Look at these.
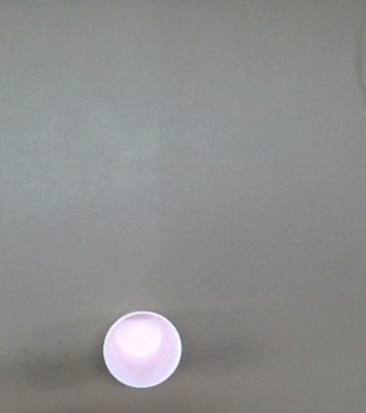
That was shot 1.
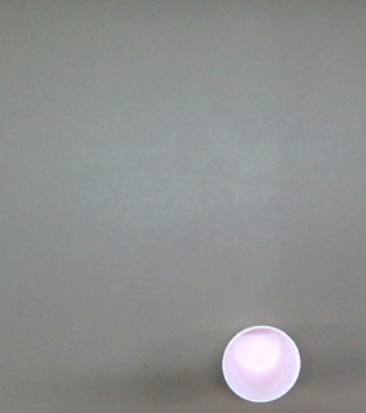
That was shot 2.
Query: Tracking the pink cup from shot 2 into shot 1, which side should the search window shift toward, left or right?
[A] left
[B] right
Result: A
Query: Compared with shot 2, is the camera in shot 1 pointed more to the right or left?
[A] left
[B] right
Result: B
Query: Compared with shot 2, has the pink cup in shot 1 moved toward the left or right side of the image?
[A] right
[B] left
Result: B
